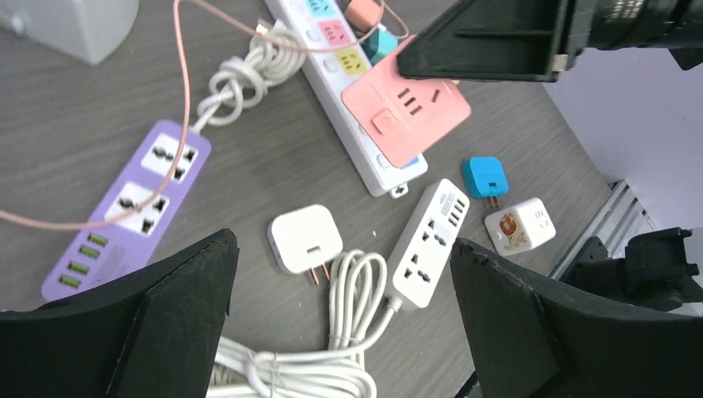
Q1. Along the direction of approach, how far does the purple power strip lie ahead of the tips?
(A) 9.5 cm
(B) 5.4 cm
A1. B

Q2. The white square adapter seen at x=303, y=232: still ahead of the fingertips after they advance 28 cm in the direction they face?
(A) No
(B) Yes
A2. A

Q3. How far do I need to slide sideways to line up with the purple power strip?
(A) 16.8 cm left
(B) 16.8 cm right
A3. A

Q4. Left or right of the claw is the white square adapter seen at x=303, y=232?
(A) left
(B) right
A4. A

